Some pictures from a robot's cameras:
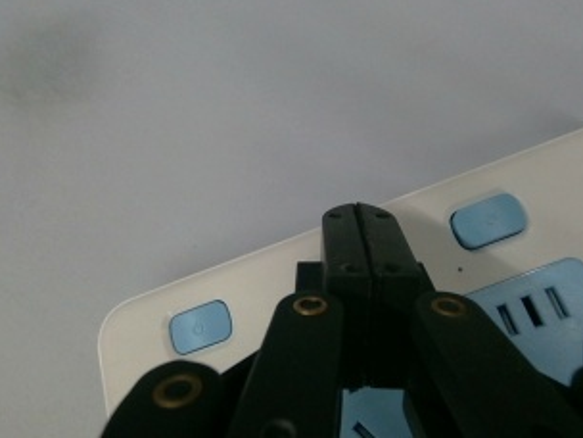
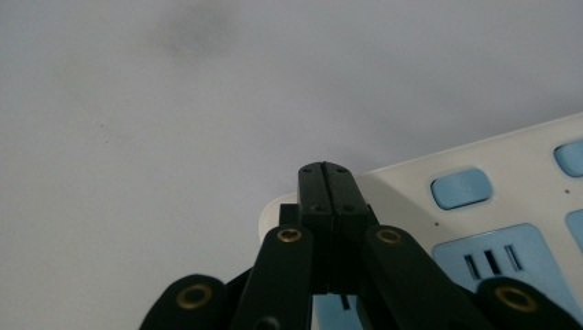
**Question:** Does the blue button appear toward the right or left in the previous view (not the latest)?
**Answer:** Left.

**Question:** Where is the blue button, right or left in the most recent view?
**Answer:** Right.

